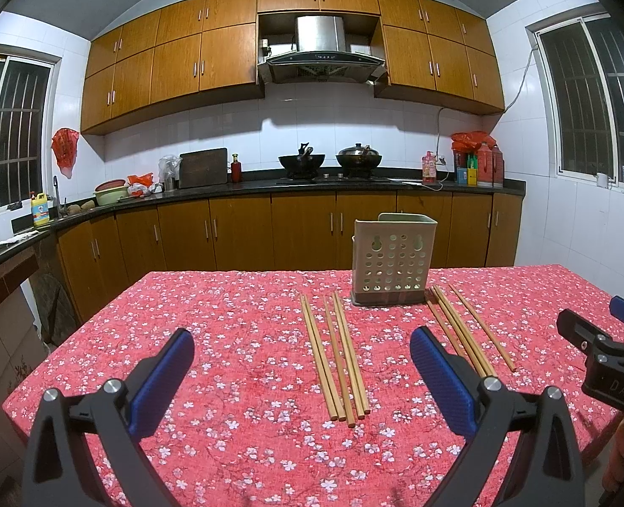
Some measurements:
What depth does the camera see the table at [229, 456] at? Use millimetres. 163 millimetres.
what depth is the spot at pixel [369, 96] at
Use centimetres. 180.8 centimetres.
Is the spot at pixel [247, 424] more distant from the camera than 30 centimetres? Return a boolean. False
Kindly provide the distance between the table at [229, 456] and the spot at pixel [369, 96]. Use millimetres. 2262 millimetres.
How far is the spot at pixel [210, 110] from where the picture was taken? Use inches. 70.0 inches.
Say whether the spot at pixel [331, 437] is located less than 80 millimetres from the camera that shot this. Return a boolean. False
